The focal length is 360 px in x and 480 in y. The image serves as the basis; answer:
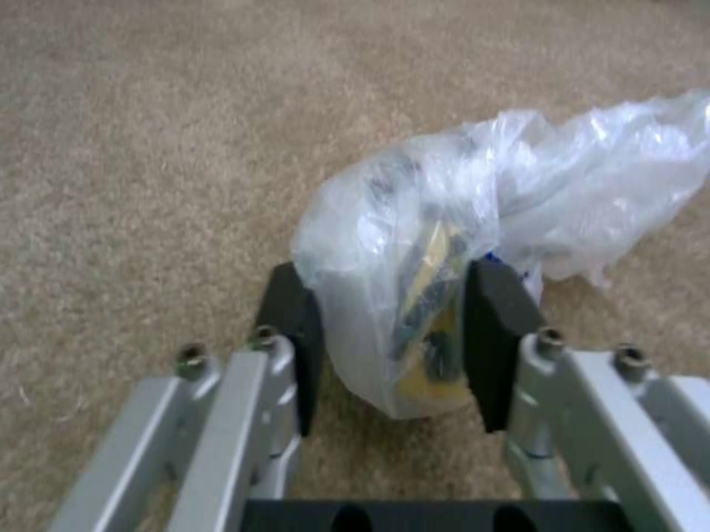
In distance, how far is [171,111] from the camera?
262 mm

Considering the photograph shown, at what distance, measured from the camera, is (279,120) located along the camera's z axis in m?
0.268

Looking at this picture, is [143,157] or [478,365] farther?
[143,157]

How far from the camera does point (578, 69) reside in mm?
381

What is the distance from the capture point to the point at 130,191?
0.205 m

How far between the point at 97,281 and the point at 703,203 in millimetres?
362

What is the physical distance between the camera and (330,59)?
1.133ft

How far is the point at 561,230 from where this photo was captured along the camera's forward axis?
0.120 m

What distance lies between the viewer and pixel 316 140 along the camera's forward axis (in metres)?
0.254

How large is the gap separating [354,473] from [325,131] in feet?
0.623

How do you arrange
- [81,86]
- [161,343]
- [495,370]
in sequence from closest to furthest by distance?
[495,370], [161,343], [81,86]

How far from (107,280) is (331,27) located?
32.5cm

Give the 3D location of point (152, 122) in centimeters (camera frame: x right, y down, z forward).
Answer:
(-14.4, -7.4, 25.2)

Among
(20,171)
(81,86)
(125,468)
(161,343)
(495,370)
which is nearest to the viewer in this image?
(125,468)

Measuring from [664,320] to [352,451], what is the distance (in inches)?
6.39

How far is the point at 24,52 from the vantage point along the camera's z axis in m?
0.293

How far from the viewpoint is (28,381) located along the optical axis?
0.438ft

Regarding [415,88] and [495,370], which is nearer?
[495,370]

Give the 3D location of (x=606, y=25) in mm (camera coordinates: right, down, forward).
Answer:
(353, -248, 498)

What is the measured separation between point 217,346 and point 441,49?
0.349m

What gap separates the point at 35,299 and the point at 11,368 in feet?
0.093

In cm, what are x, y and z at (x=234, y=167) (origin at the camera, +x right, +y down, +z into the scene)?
(-7.7, -4.5, 22.7)
